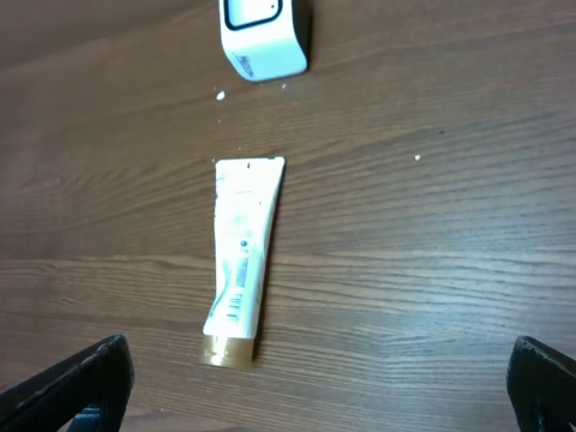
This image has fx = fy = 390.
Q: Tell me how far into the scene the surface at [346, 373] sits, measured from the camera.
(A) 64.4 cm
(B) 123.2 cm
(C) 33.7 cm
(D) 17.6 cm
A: (C) 33.7 cm
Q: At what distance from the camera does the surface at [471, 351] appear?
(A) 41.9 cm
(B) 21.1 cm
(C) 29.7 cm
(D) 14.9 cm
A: (C) 29.7 cm
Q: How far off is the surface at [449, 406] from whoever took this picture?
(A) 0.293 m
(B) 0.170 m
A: (A) 0.293 m
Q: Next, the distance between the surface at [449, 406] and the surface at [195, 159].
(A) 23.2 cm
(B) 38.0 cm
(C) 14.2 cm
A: (B) 38.0 cm
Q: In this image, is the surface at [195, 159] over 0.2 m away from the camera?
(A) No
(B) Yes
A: (B) Yes
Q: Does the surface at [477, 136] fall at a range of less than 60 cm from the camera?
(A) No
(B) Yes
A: (B) Yes
